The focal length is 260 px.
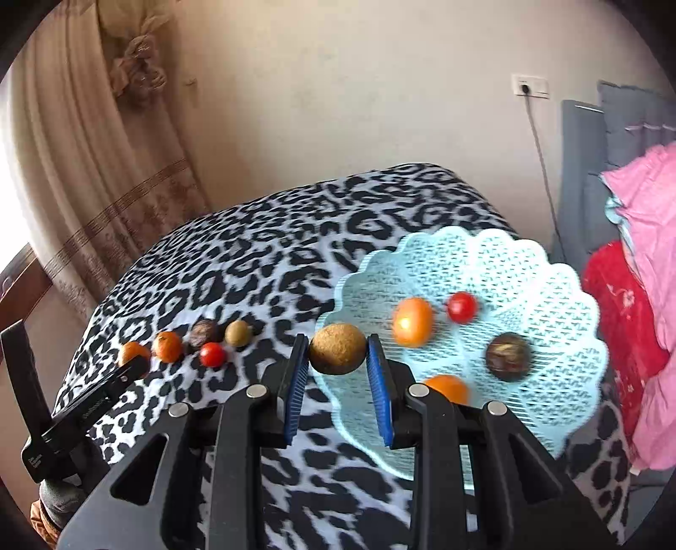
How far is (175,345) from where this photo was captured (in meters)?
0.26

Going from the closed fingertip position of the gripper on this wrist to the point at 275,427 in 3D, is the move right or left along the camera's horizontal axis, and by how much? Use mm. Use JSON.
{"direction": "left", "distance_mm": 19}

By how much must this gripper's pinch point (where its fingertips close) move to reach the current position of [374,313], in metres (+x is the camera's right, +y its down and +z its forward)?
(0.034, -0.005, 0.094)

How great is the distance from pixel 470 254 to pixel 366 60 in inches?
34.98

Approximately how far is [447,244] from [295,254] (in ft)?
0.66

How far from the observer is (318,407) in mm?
193

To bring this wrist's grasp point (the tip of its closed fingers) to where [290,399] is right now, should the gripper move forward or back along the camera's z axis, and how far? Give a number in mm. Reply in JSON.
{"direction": "back", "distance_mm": 52}

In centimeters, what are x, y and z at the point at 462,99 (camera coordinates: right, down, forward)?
(47.8, -66.4, 71.3)

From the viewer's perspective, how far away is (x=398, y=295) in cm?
23.6

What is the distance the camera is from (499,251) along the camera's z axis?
208mm

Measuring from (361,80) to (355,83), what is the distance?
0.03 m

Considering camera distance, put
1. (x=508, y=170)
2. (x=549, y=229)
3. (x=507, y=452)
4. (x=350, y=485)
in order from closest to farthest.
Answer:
(x=507, y=452) < (x=350, y=485) < (x=508, y=170) < (x=549, y=229)

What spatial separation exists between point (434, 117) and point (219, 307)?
94.9cm

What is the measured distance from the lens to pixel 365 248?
12.83 inches

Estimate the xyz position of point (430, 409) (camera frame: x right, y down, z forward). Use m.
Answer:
(0.028, 0.039, 0.066)

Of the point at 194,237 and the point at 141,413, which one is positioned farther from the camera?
the point at 194,237

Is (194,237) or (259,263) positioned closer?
(259,263)

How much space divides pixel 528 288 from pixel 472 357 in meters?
0.08

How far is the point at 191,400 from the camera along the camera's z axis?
0.22m

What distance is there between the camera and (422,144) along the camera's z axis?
865mm

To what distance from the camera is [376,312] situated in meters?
0.23

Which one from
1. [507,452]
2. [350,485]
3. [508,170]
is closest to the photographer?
[507,452]

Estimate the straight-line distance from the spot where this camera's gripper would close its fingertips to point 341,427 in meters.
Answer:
0.05

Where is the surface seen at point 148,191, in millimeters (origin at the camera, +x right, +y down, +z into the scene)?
(-694, -322, 752)

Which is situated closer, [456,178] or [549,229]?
[456,178]

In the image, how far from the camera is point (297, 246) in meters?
0.37

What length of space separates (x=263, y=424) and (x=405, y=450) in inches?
4.04
